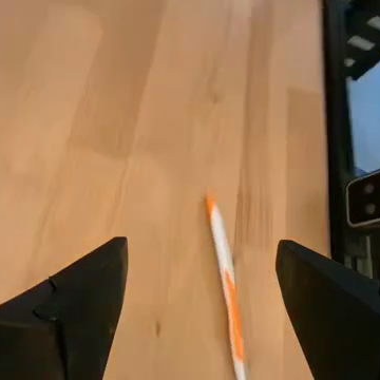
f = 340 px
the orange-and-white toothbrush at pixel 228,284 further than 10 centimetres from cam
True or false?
true
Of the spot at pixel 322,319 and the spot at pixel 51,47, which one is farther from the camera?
the spot at pixel 51,47
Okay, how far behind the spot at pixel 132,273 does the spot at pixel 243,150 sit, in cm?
7.7 centimetres
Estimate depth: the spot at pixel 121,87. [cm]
28.6 centimetres
